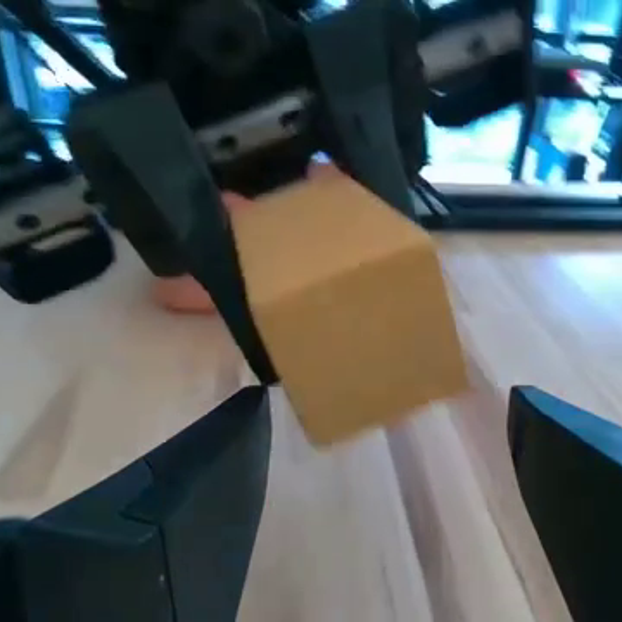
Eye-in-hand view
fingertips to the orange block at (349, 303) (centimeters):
3.4
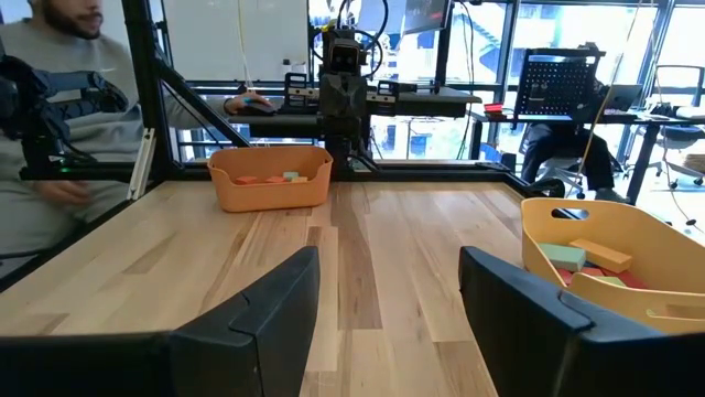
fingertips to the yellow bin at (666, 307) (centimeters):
29.2
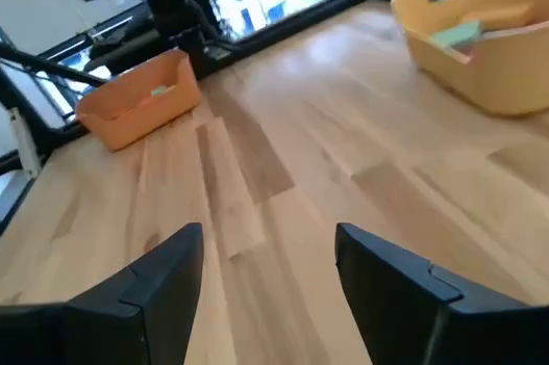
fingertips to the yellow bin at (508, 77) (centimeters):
25.9
